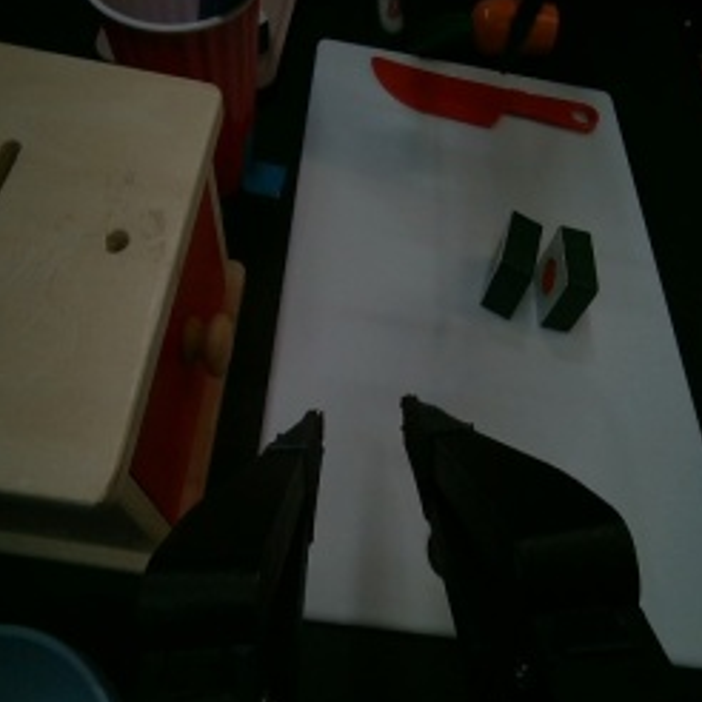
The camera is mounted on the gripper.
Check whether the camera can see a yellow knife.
No.
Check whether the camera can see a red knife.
Yes.
